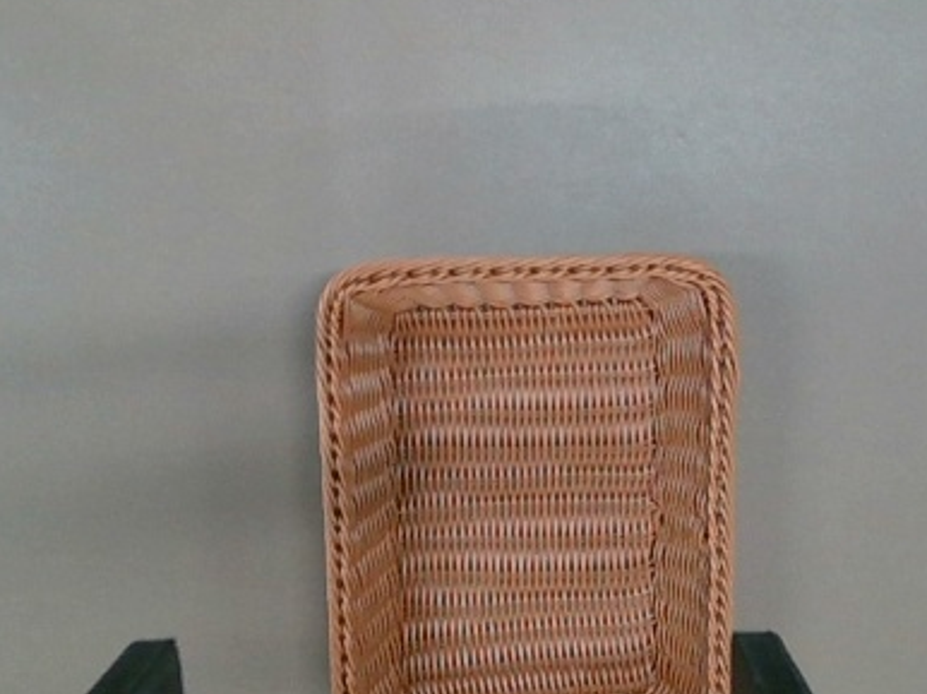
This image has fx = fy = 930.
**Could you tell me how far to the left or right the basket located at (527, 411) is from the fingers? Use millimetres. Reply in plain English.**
The left-right offset of the basket with respect to the end effector is 20 mm right.

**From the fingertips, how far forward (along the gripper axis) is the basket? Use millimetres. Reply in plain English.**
The forward distance from the fingertips along the gripper's pointing direction to the basket is 432 mm.

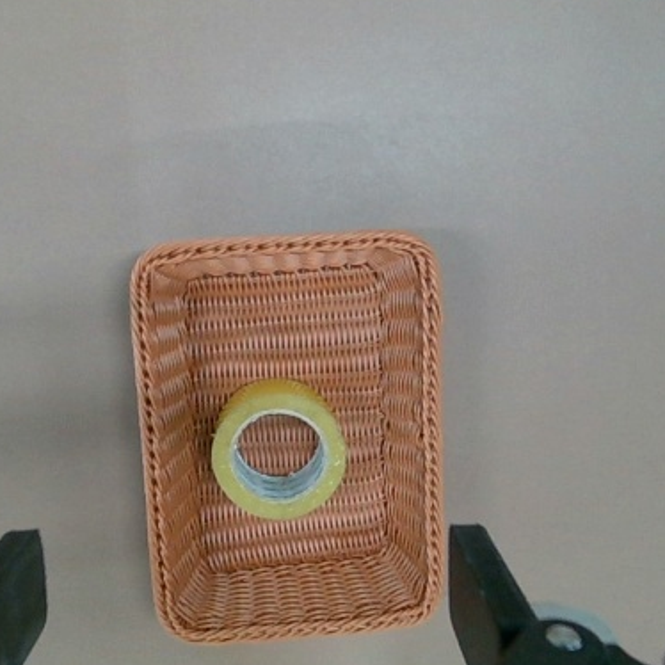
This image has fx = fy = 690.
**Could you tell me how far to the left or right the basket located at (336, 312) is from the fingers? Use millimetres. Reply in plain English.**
The left-right offset of the basket with respect to the end effector is 54 mm right.

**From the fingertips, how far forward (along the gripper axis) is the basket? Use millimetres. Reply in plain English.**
The forward distance from the fingertips along the gripper's pointing direction to the basket is 439 mm.

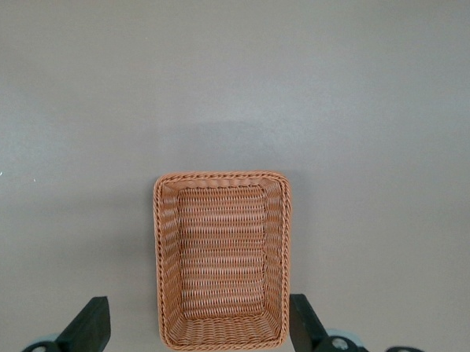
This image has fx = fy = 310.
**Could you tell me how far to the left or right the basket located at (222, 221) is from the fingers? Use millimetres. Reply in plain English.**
The left-right offset of the basket with respect to the end effector is 20 mm right.

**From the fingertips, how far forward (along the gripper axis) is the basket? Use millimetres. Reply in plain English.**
The forward distance from the fingertips along the gripper's pointing direction to the basket is 432 mm.

